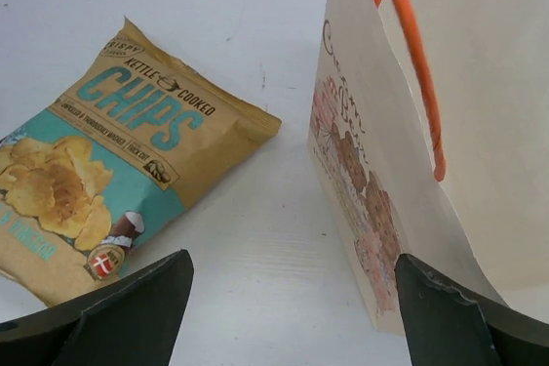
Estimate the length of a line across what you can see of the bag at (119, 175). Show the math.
Actual span ~ 14.5 cm
Opposite edges: (51, 104), (165, 223)
Span in pixels = sqrt((165 - 51)**2 + (223 - 104)**2) = 165 px
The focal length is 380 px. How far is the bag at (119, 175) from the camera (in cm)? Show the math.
Distance = focal length * actual span / span in pixels = 380 * 14.5 / 165 = 33.4 cm
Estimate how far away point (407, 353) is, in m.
0.374
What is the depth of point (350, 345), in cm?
37.4
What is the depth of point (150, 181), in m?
0.316
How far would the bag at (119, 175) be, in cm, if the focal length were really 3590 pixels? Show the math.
Distance = focal length * actual span / span in pixels = 3590 * 14.5 / 165 = 315.5 cm
